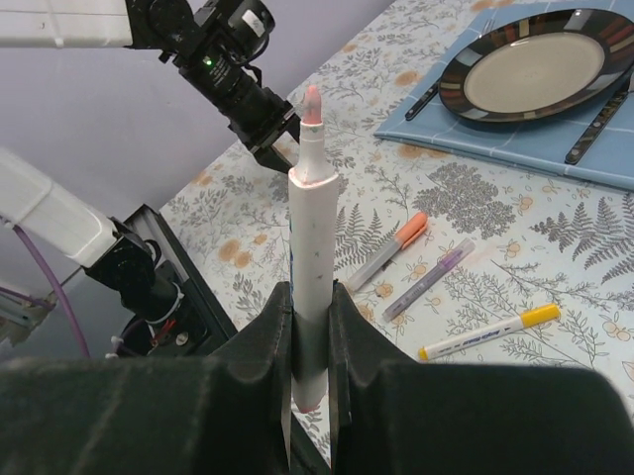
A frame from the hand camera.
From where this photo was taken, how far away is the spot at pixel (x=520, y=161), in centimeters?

Roughly 42.5 centimeters.

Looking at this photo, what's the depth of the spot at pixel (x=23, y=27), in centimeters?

Its depth is about 33.7 centimeters.

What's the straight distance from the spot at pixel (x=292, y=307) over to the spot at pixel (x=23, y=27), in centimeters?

Somewhere around 39.4 centimeters.

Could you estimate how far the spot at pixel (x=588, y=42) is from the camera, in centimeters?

48.0 centimeters from the camera.

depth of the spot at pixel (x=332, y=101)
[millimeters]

The camera is 708 millimeters from the spot at pixel (x=332, y=101).

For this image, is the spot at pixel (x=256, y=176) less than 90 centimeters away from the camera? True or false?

True

